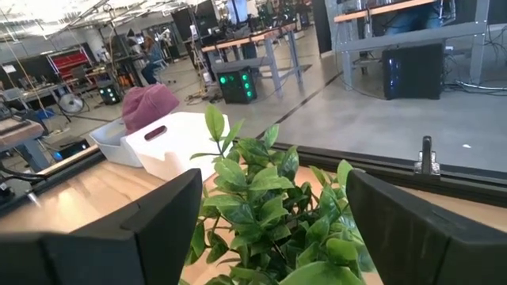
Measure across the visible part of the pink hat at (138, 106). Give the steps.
Actual size: about 13.7 cm
Edge pixels: (122, 116), (169, 90)
Size in pixels = sqrt((169 - 122)^2 + (116 - 90)^2) = 54 px
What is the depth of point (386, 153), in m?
1.77
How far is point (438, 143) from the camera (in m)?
1.73
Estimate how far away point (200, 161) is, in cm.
44.0
